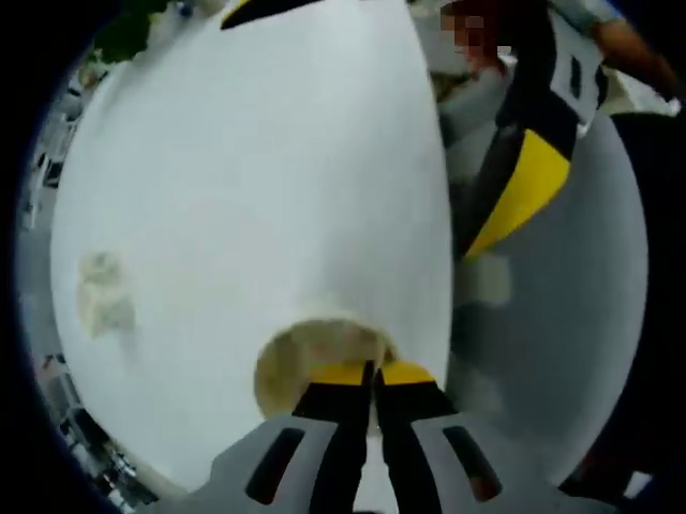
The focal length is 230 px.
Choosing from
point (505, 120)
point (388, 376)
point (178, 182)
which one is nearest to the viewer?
point (505, 120)

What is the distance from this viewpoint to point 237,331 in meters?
0.19

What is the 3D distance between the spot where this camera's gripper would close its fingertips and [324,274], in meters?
0.09

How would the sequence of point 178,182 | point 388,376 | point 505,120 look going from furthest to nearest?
1. point 178,182
2. point 388,376
3. point 505,120

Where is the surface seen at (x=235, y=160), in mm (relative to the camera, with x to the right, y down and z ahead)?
(-136, -106, 190)

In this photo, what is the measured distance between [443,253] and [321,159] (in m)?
0.15

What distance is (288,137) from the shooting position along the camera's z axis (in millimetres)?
194

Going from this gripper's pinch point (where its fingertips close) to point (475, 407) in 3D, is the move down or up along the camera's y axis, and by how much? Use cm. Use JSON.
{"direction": "down", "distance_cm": 11.7}

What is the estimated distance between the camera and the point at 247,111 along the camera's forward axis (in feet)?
0.62

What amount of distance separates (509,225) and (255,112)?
0.859ft

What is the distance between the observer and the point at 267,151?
0.631 ft

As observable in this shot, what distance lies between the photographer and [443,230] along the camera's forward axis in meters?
0.21

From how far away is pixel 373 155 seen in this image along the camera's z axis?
200 mm

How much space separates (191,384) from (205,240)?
0.18 metres

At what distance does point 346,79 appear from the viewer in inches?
7.70

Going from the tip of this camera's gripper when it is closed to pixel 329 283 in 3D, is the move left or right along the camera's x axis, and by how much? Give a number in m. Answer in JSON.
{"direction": "left", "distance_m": 0.030}

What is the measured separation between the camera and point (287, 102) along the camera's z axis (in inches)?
7.55

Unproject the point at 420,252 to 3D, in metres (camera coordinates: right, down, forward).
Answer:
(0.050, -0.010, 0.205)

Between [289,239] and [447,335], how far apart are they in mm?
177

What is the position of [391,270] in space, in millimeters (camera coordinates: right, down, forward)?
(22, 7, 204)

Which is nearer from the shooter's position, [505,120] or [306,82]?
[505,120]

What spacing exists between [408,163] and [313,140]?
0.10 m

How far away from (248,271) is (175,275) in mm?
101

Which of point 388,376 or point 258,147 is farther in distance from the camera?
point 258,147

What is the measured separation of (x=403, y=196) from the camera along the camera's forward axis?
203 mm

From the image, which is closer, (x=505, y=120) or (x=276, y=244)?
(x=505, y=120)

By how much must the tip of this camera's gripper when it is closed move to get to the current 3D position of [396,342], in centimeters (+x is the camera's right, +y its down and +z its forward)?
(3.0, 2.4, 8.1)
